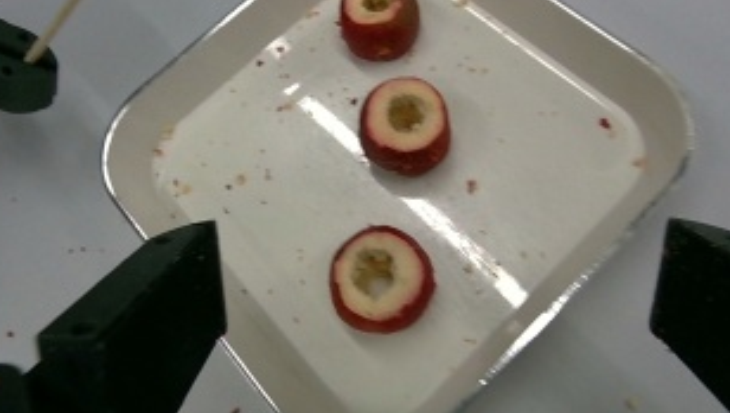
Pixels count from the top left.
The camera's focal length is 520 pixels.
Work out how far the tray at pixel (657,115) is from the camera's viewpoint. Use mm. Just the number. 153
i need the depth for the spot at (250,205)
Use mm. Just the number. 180
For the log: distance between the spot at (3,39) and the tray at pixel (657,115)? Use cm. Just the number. 20.2
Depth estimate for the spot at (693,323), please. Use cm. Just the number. 8.0
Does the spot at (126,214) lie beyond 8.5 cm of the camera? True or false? True
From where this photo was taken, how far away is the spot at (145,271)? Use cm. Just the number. 7.6
